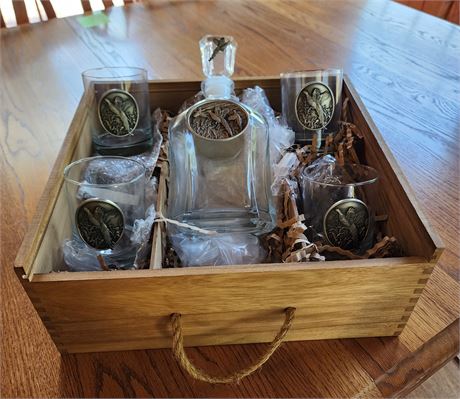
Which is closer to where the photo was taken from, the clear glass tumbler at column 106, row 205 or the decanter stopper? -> The nearer one is the clear glass tumbler.
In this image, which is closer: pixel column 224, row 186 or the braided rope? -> The braided rope, by the look of it.
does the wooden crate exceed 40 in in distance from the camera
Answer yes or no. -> No
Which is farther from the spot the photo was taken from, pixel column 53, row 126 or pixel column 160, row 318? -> Looks like pixel column 53, row 126.
